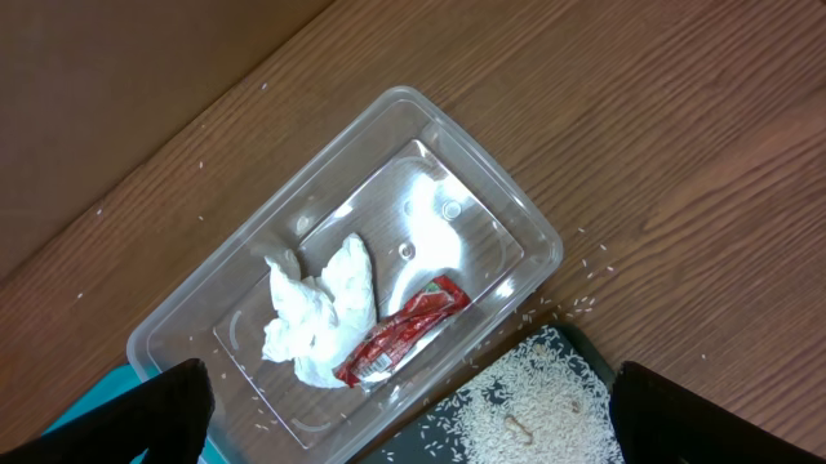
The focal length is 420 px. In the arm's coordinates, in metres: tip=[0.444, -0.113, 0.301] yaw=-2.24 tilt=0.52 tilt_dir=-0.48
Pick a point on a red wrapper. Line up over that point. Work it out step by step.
Red wrapper: pixel (440, 300)
Spot straight below the gripper: (445, 293)
Error right in the image ≈ -0.004 m
Error up in the image ≈ -0.007 m
Image right, in the arm's axes = (cos(yaw), sin(yaw)) = (cos(-2.24), sin(-2.24)) = (-0.620, -0.784)
Image up, in the arm's axes = (-sin(yaw), cos(yaw)) = (0.784, -0.620)
Move = error right × image right + error up × image up = -0.004 × (-0.620, -0.784) + (-0.007) × (0.784, -0.620) = (-0.003, 0.007) m
Target = tip + move = (0.444, -0.113) + (-0.003, 0.007) = (0.441, -0.106) m
Distance to move = √((-0.003)² + 0.007²) = 0.008 m
Lined up to begin with (within 0.02 m)? 0.008 < 0.02, so yes
